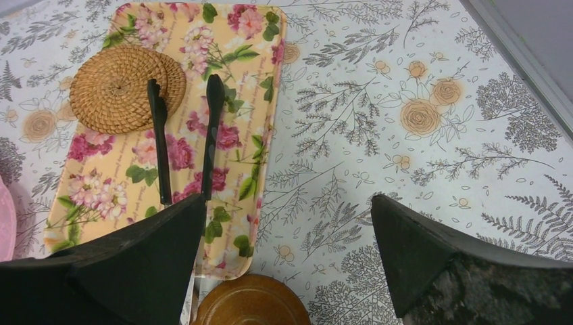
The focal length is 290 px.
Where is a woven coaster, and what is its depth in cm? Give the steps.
Pixel: (108, 91)
Opposite edges: (69, 96), (167, 83)
Apparent span = sqrt((167 - 69)**2 + (96 - 83)**2) = 99 px
Physical span ~ 10.8 cm
Depth = focal length * physical span / apparent span = 290 * 10.8 / 99 = 31.6 cm
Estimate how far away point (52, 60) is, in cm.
35.9
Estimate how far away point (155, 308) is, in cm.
9.6
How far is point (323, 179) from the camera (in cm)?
29.2
